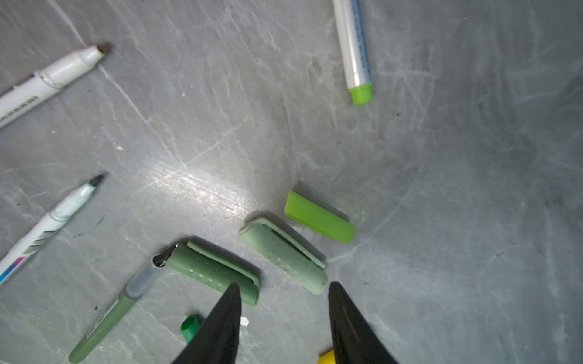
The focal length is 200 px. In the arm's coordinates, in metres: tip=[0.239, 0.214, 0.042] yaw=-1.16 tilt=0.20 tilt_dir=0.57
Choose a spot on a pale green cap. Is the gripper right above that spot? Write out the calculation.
Pale green cap: at (284, 255)
Going straight down, the gripper lands at: (287, 260)
Error right in the picture ≈ -0.002 m
Error up in the picture ≈ 0.001 m
Picture right, in the arm's axes = (cos(yaw), sin(yaw)) = (cos(-1.16), sin(-1.16)) = (0.399, -0.917)
Picture up, in the arm's axes = (-sin(yaw), cos(yaw)) = (0.917, 0.399)
Move = error right · picture right + error up · picture up = -0.002 · (0.399, -0.917) + 0.001 · (0.917, 0.399) = (0.000, 0.002) m
Target = tip + move = (0.239, 0.214) + (0.000, 0.002) = (0.239, 0.216) m
Length of the move = √(0.000² + 0.002²) = 0.002 m
Lined up (within 0.02 m)? 0.002 < 0.02, so yes
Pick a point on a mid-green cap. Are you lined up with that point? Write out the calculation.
Mid-green cap: at (214, 271)
Going straight down, the gripper lands at: (287, 260)
Error right in the picture ≈ -0.043 m
Error up in the picture ≈ -0.009 m
Picture right, in the arm's axes = (cos(yaw), sin(yaw)) = (cos(-1.16), sin(-1.16)) = (0.399, -0.917)
Picture up, in the arm's axes = (-sin(yaw), cos(yaw)) = (0.917, 0.399)
Move = error right · picture right + error up · picture up = -0.043 · (0.399, -0.917) + (-0.009) · (0.917, 0.399) = (-0.025, 0.036) m
Target = tip + move = (0.239, 0.214) + (-0.025, 0.036) = (0.214, 0.250) m
Length of the move = √((-0.025)² + 0.036²) = 0.044 m
Lined up (within 0.02 m)? 0.044 ≥ 0.02, so no
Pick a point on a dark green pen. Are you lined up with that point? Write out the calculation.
Dark green pen: at (104, 321)
Going straight down, the gripper lands at: (287, 260)
Error right in the picture ≈ -0.119 m
Error up in the picture ≈ -0.047 m
Picture right, in the arm's axes = (cos(yaw), sin(yaw)) = (cos(-1.16), sin(-1.16)) = (0.399, -0.917)
Picture up, in the arm's axes = (-sin(yaw), cos(yaw)) = (0.917, 0.399)
Move = error right · picture right + error up · picture up = -0.119 · (0.399, -0.917) + (-0.047) · (0.917, 0.399) = (-0.091, 0.090) m
Target = tip + move = (0.239, 0.214) + (-0.091, 0.090) = (0.148, 0.304) m
Length of the move = √((-0.091)² + 0.090²) = 0.128 m
Lined up (within 0.02 m)? 0.128 ≥ 0.02, so no
